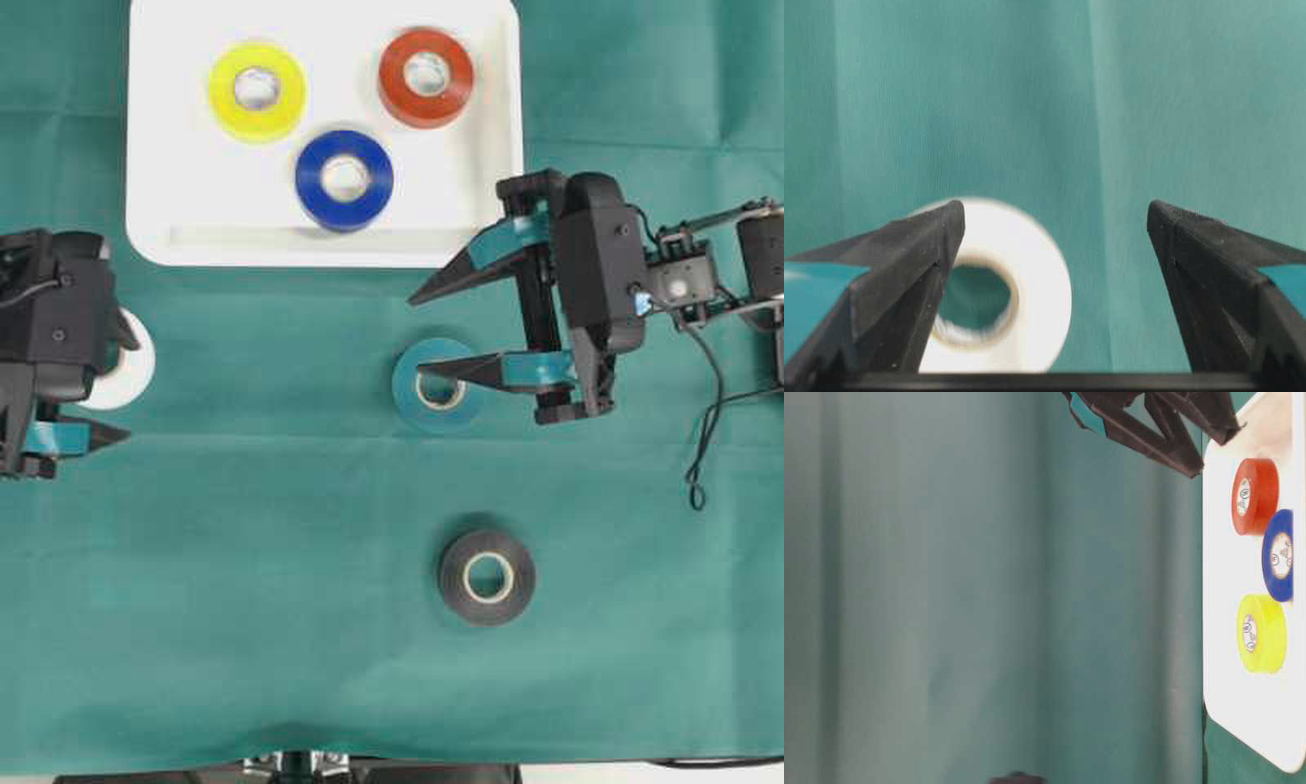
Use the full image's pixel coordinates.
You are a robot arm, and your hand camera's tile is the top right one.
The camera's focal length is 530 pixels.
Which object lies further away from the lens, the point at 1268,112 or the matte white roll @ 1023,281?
The point at 1268,112.
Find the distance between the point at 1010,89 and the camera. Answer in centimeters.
Approx. 22.9 cm.
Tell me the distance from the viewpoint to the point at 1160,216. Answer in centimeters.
Approx. 15.4 cm.
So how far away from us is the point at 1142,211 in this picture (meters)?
Approx. 0.228 m.
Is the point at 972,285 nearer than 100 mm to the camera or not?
No.
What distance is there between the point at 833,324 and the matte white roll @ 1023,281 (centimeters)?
Approx. 12.0 cm.
